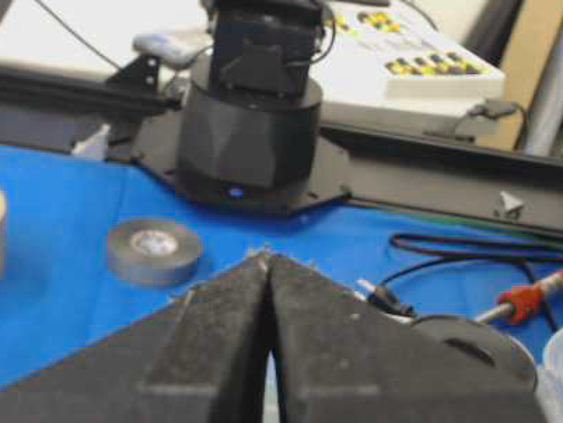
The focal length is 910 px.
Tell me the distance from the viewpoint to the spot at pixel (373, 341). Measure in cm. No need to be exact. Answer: 11 centimeters
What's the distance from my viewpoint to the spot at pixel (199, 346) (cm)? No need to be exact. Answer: 11 centimeters
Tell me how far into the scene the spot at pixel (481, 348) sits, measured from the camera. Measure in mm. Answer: 539 millimeters
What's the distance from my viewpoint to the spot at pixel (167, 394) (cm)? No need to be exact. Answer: 9 centimeters
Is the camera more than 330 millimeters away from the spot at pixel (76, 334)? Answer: yes
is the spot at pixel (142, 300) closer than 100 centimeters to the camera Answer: yes
